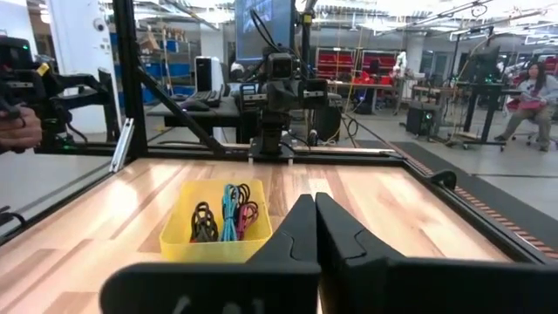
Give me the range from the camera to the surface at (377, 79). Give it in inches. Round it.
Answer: 198 inches
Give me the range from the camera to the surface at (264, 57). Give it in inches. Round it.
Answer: 25 inches
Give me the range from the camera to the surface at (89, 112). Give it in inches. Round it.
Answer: 133 inches
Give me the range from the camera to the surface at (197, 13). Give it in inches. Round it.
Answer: 182 inches
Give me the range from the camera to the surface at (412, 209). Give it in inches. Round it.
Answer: 21 inches
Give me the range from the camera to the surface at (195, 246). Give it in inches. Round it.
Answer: 12 inches
